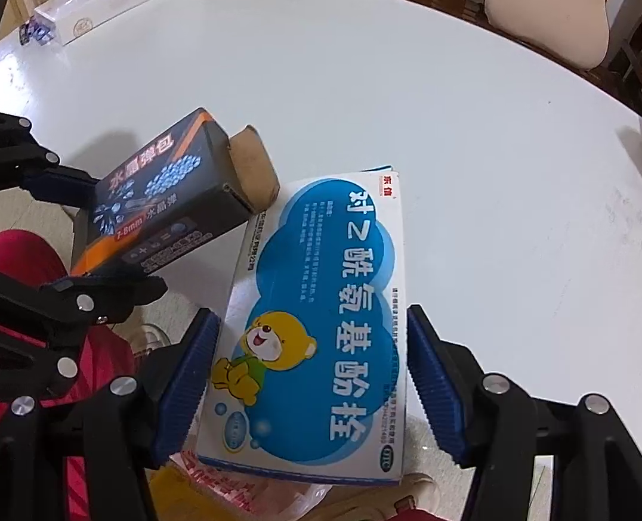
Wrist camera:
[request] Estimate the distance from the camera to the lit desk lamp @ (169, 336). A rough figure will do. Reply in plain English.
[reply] I can't tell, because I don't see any lit desk lamp.
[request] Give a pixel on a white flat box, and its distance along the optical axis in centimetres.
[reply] (103, 0), 33 centimetres
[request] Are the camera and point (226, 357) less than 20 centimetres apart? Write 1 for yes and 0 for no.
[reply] 1
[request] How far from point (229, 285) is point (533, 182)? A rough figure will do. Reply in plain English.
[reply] That's roughly 25 centimetres.
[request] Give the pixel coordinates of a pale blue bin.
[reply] I can't tell, because I don't see any pale blue bin.
